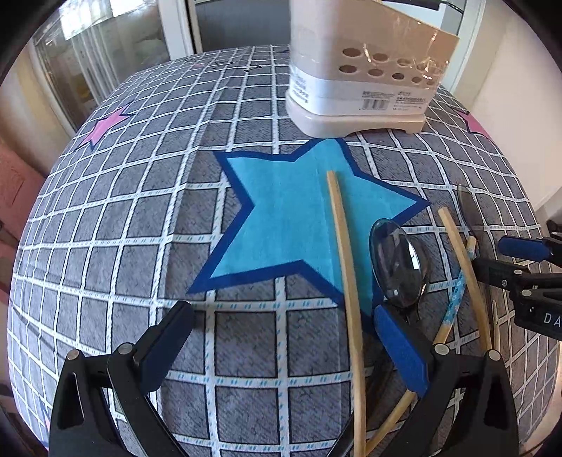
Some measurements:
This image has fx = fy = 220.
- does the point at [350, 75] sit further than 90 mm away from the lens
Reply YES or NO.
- YES
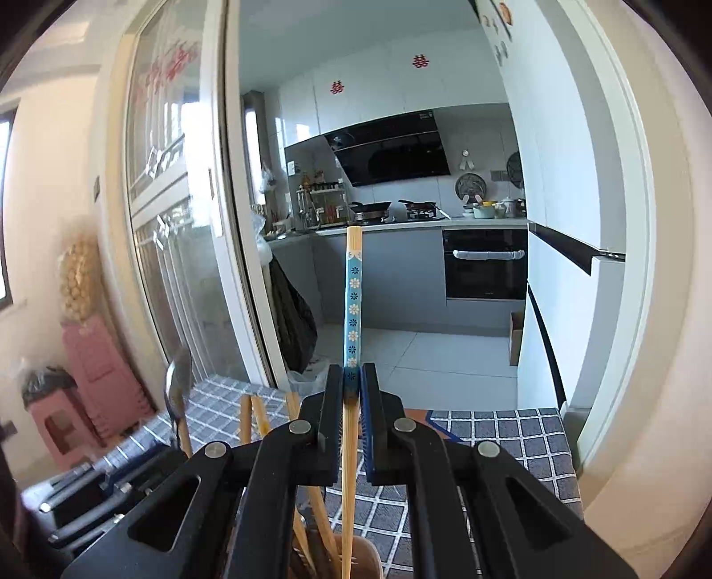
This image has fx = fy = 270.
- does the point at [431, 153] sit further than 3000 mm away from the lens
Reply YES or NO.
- NO
